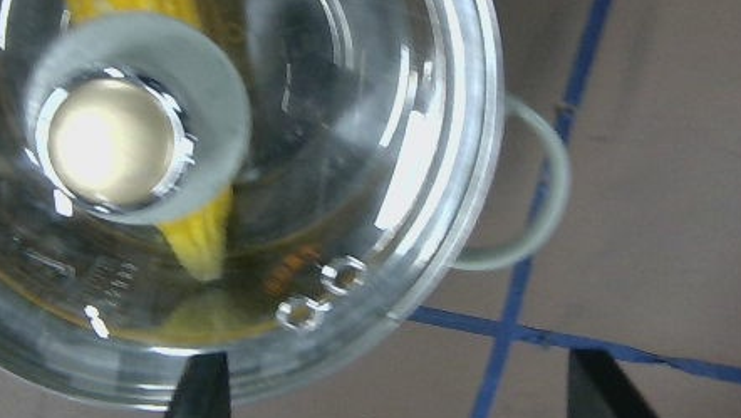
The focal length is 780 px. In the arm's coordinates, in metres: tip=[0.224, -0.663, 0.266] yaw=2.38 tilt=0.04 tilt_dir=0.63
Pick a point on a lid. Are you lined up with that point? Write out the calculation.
Lid: pixel (352, 37)
Spot straight below the gripper: (369, 176)
Gap right in the picture ≈ -0.005 m
Gap up in the picture ≈ 0.059 m
Picture right, in the arm's axes = (cos(yaw), sin(yaw)) = (cos(2.38), sin(2.38)) = (-0.724, 0.690)
Picture up, in the arm's axes = (-sin(yaw), cos(yaw)) = (-0.690, -0.724)
Move = gap right * picture right + gap up * picture up = -0.005 * (-0.724, 0.690) + 0.059 * (-0.690, -0.724) = (-0.037, -0.046) m
New position = tip + move = (0.224, -0.663) + (-0.037, -0.046) = (0.187, -0.709) m
Length of the move = sqrt((-0.037)^2 + (-0.046)^2) = 0.059 m
Lined up (within 0.02 m)? 0.059 >= 0.02, so no
